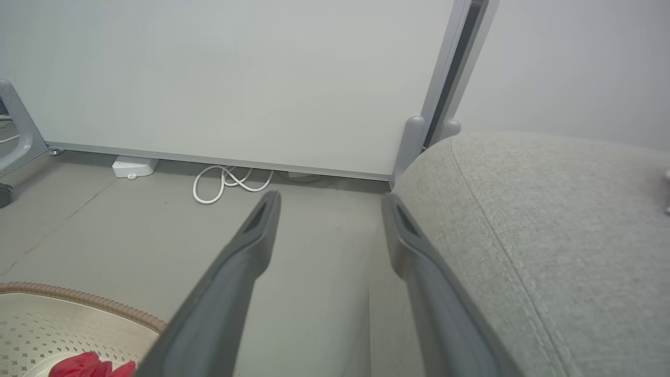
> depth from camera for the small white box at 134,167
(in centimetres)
~67.5 centimetres
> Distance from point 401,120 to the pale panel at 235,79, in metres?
~0.360 metres
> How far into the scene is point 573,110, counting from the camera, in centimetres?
~52.2 centimetres
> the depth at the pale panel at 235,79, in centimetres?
~52.6 centimetres
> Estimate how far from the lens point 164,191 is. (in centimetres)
~65.1 centimetres
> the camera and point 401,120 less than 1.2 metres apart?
yes
